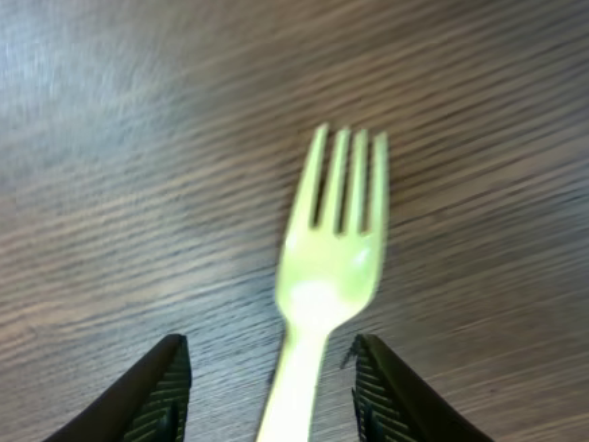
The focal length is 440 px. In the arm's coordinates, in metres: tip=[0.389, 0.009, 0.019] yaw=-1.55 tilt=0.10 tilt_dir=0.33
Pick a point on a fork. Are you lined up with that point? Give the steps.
Fork: pixel (330, 266)
Spot straight below the gripper: (275, 290)
Offset right in the picture ≈ 0.014 m
Offset up in the picture ≈ 0.009 m
Picture right, in the arm's axes = (cos(yaw), sin(yaw)) = (cos(-1.55), sin(-1.55)) = (0.021, -1.000)
Picture up, in the arm's axes = (-sin(yaw), cos(yaw)) = (1.000, 0.021)
Move = offset right * picture right + offset up * picture up = 0.014 * (0.021, -1.000) + 0.009 * (1.000, 0.021) = (0.009, -0.014) m
Target = tip + move = (0.389, 0.009) + (0.009, -0.014) = (0.398, -0.005) m
Length of the move = sqrt(0.009^2 + (-0.014)^2) = 0.017 m
Lined up (within 0.02 m)? 0.017 < 0.02, so yes
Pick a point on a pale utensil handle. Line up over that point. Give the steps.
Pale utensil handle: pixel (303, 373)
Spot straight below the gripper: (275, 290)
Offset right in the picture ≈ 0.008 m
Offset up in the picture ≈ -0.030 m
Picture right, in the arm's axes = (cos(yaw), sin(yaw)) = (cos(-1.55), sin(-1.55)) = (0.021, -1.000)
Picture up, in the arm's axes = (-sin(yaw), cos(yaw)) = (1.000, 0.021)
Move = offset right * picture right + offset up * picture up = 0.008 * (0.021, -1.000) + (-0.030) * (1.000, 0.021) = (-0.030, -0.009) m
Target = tip + move = (0.389, 0.009) + (-0.030, -0.009) = (0.359, 0.000) m
Length of the move = sqrt((-0.030)^2 + (-0.009)^2) = 0.031 m
Lined up before the move (within 0.02 m)? 0.031 >= 0.02, so no
